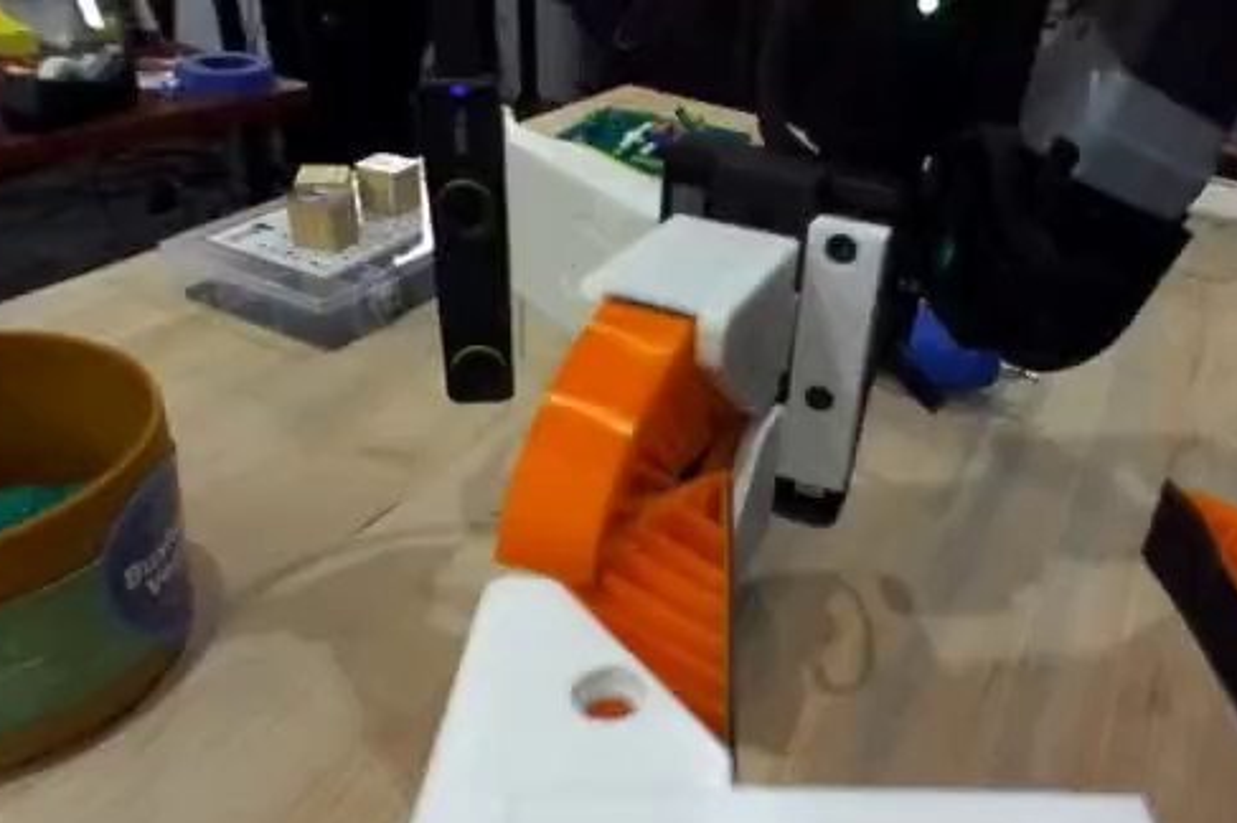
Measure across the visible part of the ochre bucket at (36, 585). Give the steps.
True size ≈ 13.9 cm
Edge pixels: (57, 334), (57, 750)
Apparent size = 750 - 334 = 416 px
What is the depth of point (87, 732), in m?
0.308
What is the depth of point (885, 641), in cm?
38.1
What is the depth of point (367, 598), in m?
0.374
